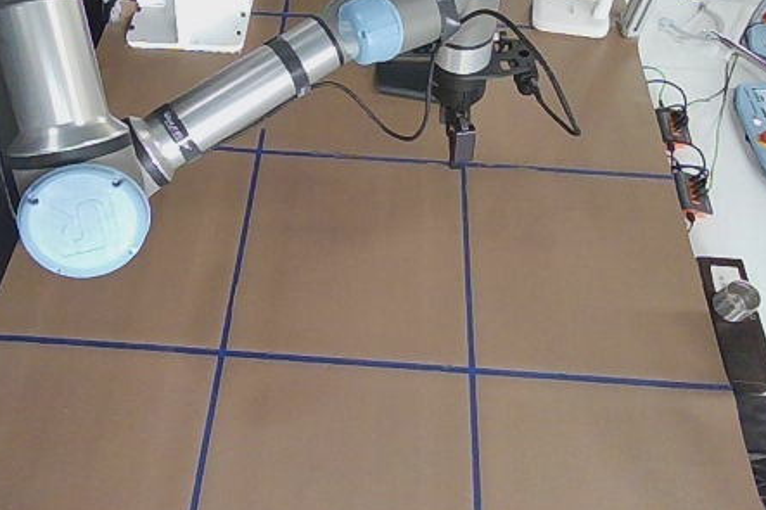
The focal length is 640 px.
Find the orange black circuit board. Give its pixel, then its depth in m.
(673, 121), 1.381 m
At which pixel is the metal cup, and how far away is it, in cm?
(737, 299), 108.7 cm
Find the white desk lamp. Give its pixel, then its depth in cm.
(548, 11), 145.8 cm
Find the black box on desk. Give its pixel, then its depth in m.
(735, 301), 1.082 m
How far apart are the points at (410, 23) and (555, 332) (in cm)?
61.2
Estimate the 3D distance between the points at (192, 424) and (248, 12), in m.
0.906
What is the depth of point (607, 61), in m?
1.402
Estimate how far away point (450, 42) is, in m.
0.774
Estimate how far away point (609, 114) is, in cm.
131.0
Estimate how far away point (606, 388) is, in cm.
99.0
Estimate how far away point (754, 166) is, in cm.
135.8
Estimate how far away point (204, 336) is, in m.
1.039
